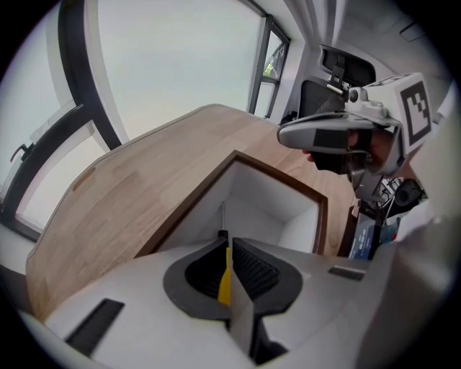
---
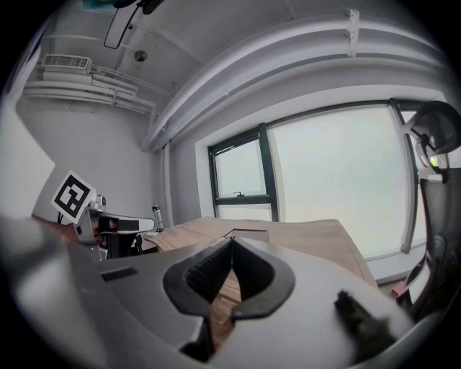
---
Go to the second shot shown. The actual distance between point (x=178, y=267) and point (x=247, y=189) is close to 142.7 cm.
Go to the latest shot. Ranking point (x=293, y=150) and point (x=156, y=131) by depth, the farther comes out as point (x=156, y=131).
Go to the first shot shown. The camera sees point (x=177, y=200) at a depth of 18.8 cm.
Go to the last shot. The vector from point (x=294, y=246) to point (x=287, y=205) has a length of 78.9 cm.
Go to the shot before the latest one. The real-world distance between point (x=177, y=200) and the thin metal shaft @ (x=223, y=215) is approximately 8.9 cm.
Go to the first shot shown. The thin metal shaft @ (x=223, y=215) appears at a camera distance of 17.1 cm.
